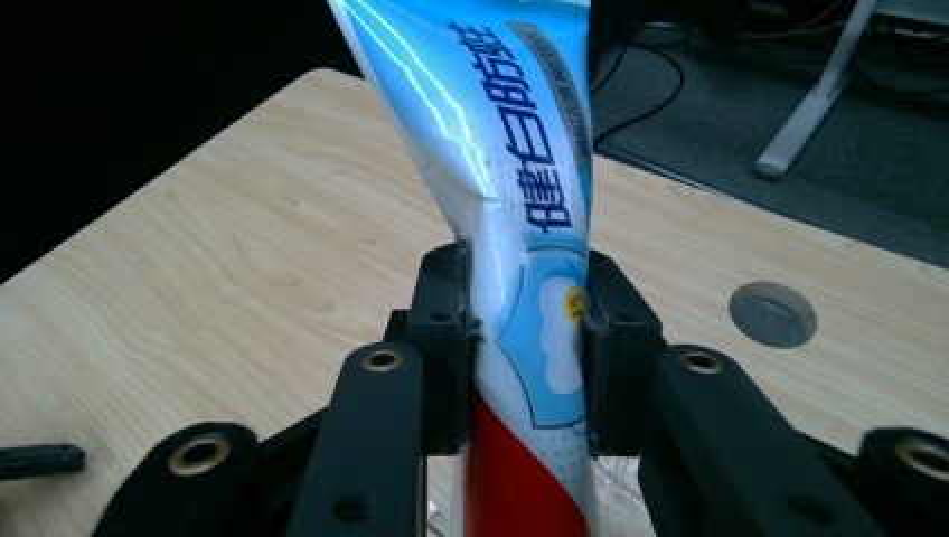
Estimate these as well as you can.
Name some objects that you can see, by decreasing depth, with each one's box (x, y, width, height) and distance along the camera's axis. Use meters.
- black plastic part: [385, 244, 92, 212], 0.095 m
- black plastic part: [584, 251, 83, 205], 0.093 m
- black plastic part: [640, 345, 244, 192], 0.066 m
- black plastic part: [94, 423, 163, 114], 0.066 m
- black plastic part: [286, 342, 141, 193], 0.064 m

